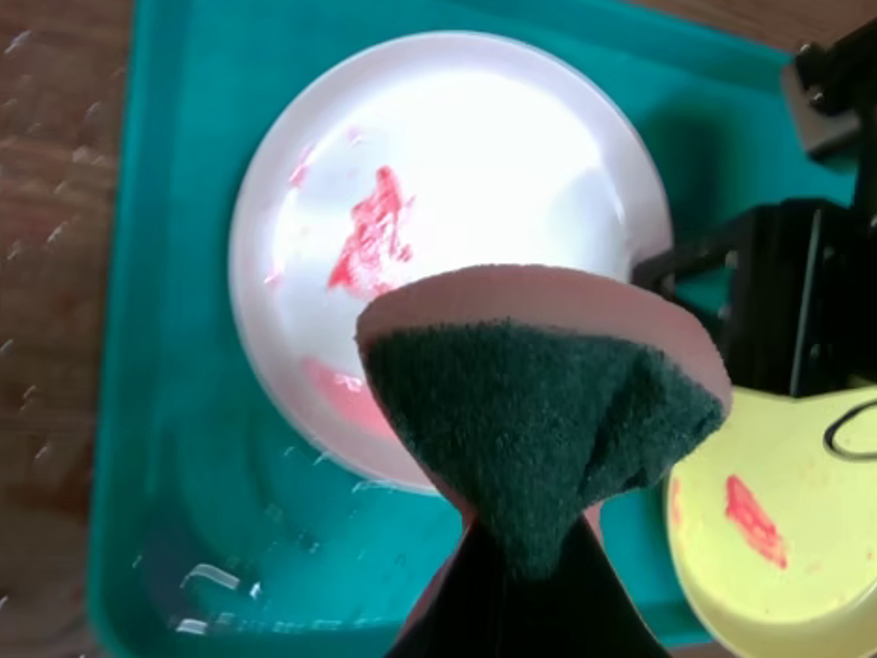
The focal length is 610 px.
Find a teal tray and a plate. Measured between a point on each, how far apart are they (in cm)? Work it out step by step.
Teal tray: at (320, 546), depth ~ 25.6 cm
Plate: at (453, 156), depth ~ 26.0 cm
Gap in the image plane ~ 17.6 cm
Depth gap = 26.0 - 25.6 = 0.4 cm
Straight-line distance = sqrt(gap in the image plane**2 + depth gap**2) = sqrt(17.6**2 + 0.4**2) = 17.6 cm
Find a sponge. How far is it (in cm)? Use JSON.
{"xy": [548, 378], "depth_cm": 7.2}
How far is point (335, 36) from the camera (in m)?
0.243
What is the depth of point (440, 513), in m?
0.273
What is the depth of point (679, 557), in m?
0.309
